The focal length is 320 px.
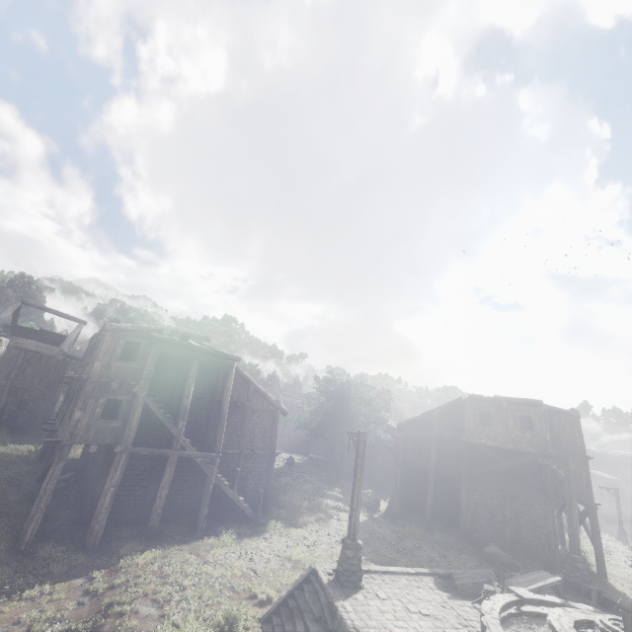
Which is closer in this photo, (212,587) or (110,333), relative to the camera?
(212,587)

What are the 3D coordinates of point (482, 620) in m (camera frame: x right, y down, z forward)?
(4.38, 8.01, 8.31)

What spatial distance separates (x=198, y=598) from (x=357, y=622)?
19.2 ft

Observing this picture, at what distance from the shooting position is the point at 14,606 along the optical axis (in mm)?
9844

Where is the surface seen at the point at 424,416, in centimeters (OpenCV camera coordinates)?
(934, 866, 2730)

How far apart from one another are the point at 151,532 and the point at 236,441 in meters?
6.57

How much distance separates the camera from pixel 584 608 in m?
9.66

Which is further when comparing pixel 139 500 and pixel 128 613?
pixel 139 500

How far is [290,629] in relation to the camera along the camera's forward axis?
31.1ft

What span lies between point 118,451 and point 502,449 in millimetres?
23789

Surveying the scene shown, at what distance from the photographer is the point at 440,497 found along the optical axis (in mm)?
26875

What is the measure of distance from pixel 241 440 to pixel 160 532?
6.35m

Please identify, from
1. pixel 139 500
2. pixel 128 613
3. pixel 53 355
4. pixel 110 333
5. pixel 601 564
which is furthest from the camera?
pixel 53 355

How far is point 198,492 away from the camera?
18594 millimetres

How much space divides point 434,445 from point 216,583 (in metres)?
17.6

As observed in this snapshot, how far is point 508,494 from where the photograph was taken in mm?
21219

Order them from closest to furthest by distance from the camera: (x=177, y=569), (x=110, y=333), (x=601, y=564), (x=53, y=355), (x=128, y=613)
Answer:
(x=128, y=613)
(x=177, y=569)
(x=110, y=333)
(x=601, y=564)
(x=53, y=355)

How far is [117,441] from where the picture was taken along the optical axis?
48.8ft

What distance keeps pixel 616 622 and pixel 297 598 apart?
8553 mm

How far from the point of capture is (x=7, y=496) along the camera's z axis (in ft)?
51.7

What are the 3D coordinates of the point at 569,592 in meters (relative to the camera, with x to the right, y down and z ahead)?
(9.94, 10.87, 12.40)

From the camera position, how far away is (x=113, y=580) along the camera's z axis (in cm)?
1172

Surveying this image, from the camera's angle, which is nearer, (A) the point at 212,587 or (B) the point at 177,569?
(A) the point at 212,587
